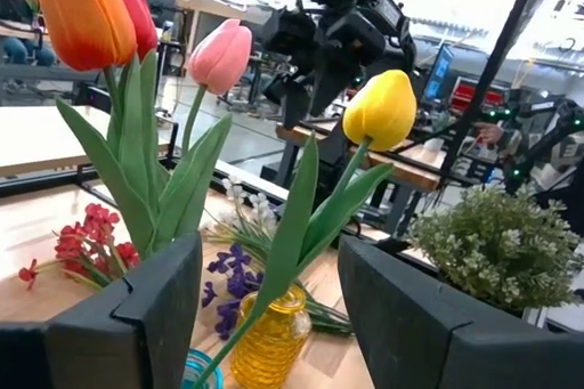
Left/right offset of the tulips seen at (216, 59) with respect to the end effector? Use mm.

left by 25 mm

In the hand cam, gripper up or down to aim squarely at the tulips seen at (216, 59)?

up

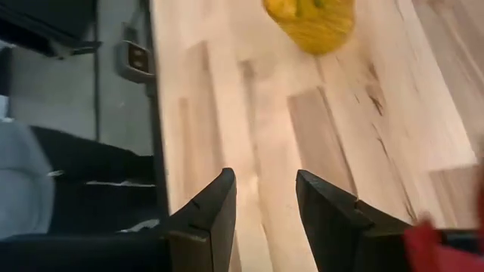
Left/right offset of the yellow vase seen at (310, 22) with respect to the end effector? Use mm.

right by 44 mm

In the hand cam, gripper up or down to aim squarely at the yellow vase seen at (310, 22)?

up

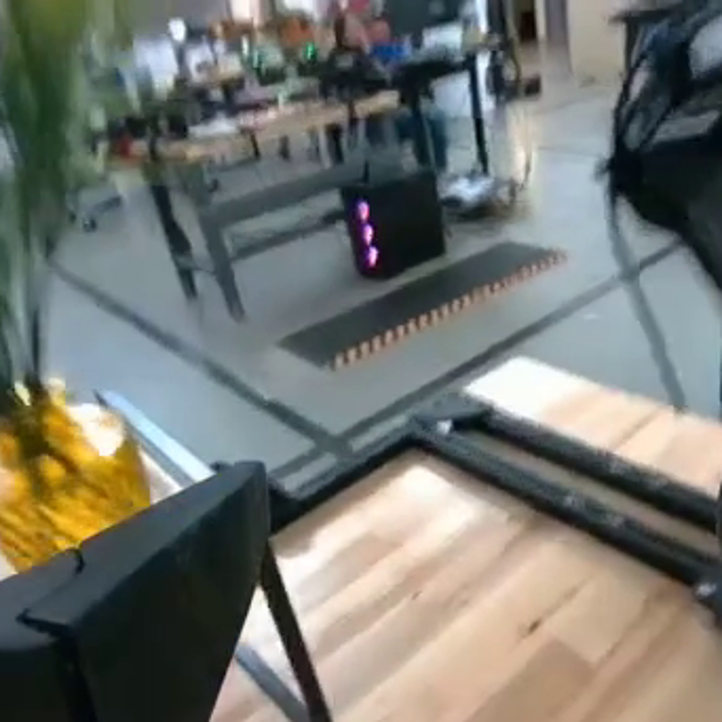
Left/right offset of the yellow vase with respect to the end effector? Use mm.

left by 173 mm

